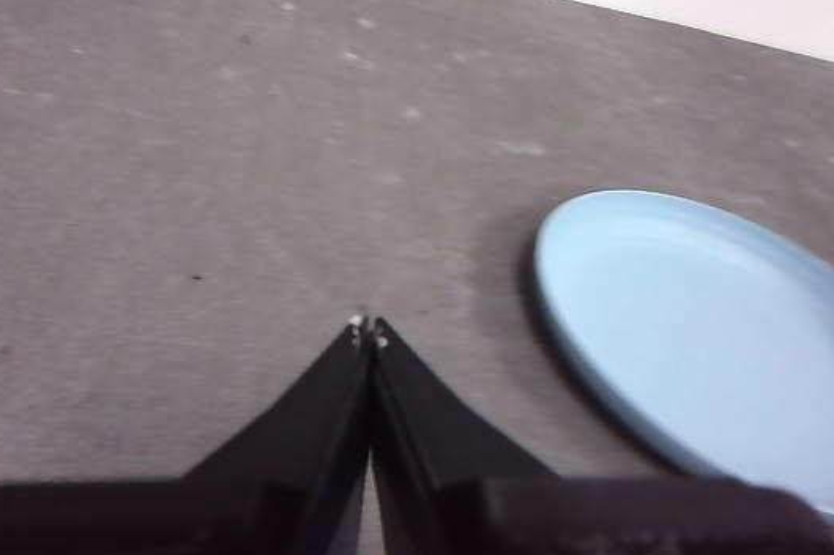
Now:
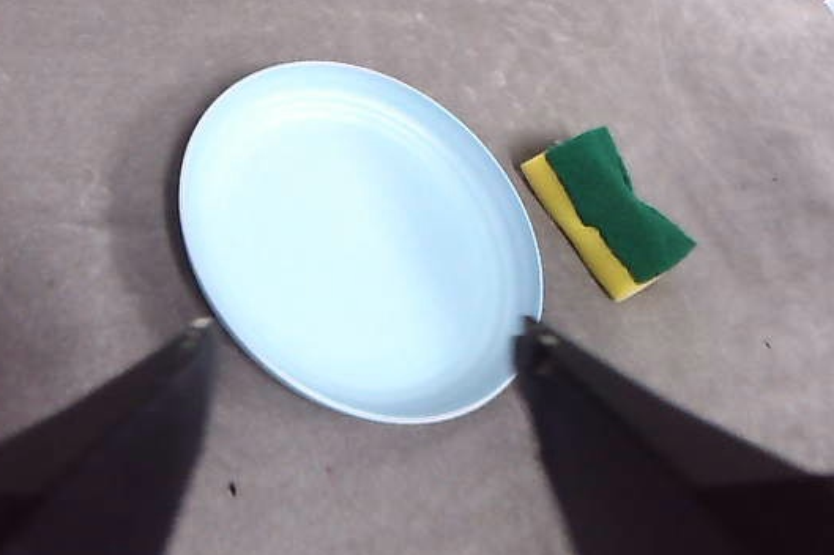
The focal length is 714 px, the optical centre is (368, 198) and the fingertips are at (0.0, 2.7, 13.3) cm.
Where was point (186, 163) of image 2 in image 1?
[539, 248]
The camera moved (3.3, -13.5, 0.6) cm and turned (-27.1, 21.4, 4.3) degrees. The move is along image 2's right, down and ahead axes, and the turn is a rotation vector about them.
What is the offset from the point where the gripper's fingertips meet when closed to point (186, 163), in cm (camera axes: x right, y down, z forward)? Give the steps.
In image 1: (539, 248)
Lens distortion: small
With the camera's turn undone = (539, 248) rotated by (27.1, -21.4, -4.3) degrees = (256, -112)
Parallax in y = -112 - 163 = -275 px
Pixels from centre = -112 - 198 = -310 px
Depth = (focal length · move down - pixels from centre · move ahead) / parallax = (714 · (-13.5) - (-310) · 0.6) / (-275) = (-9639 - (-186)) / (-275) = -9453 / (-275) = 34.4 cm
Right of the camera = (x - centre x) · depth / focal length = (186 - 368) · 34.4 / 714 = -8.8 cm
Down from the camera = (y - centre y) · depth / focal length = (163 - 198) · 34.4 / 714 = -1.7 cm
Offset = (right, down, depth) - fingertips = (-8.8, -1.7, 34.4) - (0.0, 2.7, 13.3) = (-8.8, -4.4, 21.1) cm
If I closed now, would that point be between the fingertips? no
